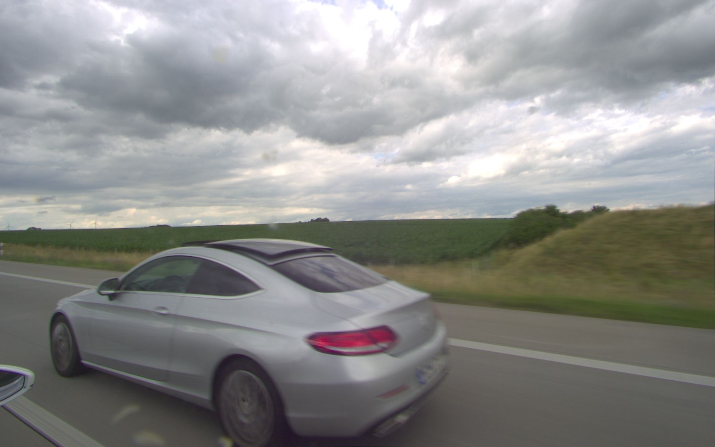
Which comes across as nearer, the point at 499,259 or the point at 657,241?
the point at 657,241

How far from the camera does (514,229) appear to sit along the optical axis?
38.2m

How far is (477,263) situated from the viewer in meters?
24.2

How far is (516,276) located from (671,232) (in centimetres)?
1014

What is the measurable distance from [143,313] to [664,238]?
26034mm

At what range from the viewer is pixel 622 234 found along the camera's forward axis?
2186 centimetres

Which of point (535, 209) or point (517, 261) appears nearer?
point (517, 261)

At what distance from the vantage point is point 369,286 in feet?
7.52

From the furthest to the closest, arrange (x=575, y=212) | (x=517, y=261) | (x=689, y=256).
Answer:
(x=575, y=212) > (x=517, y=261) > (x=689, y=256)

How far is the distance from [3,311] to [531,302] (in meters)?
10.6

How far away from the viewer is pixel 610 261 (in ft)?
65.6

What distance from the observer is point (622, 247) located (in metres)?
20.8

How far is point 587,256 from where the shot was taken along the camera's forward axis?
68.6ft

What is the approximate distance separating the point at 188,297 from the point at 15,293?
1036 cm

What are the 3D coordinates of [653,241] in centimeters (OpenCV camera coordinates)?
(1681, 59, 2079)

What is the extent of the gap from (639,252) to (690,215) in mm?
5454

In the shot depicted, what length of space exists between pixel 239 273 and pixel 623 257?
2291 centimetres

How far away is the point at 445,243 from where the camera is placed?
39.7 metres

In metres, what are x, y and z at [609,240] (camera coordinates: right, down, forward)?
(15.01, 0.58, 21.85)

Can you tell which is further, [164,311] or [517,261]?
[517,261]

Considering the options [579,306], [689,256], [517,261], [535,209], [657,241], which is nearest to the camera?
[579,306]

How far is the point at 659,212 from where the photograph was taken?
75.3ft

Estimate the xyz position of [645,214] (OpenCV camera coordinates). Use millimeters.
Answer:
(18179, -955, 23121)
